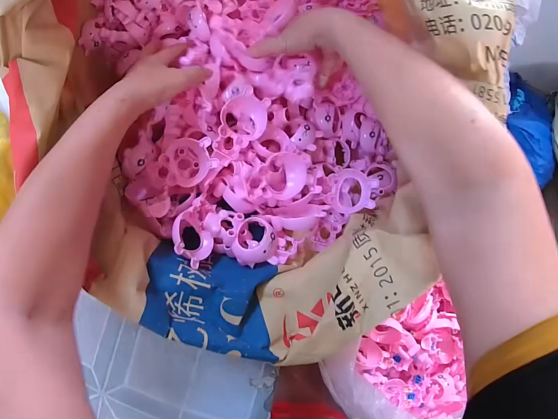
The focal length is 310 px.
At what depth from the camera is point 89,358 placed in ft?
1.155

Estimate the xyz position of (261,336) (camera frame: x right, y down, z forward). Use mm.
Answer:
(-18, 146, 333)

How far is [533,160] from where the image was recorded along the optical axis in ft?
3.008

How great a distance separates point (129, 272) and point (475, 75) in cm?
36.9

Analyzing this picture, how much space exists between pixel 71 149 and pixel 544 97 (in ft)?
5.979

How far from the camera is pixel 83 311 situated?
0.381m

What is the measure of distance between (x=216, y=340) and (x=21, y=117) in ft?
0.989

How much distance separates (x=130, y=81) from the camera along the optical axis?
27.4 cm

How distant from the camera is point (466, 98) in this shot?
0.553 ft

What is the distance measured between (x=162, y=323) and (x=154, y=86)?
0.240 meters

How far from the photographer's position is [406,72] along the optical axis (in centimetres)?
20.1

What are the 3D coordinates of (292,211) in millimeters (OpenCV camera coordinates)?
(19, 3, 429)

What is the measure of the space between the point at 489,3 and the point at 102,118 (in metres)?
0.361

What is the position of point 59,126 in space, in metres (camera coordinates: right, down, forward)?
(-0.255, -0.091, 0.281)

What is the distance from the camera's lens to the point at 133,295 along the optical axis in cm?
26.1

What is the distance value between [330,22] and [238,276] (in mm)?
305

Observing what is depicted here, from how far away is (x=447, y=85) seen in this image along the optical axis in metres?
0.178

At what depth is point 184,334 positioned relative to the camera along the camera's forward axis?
277mm
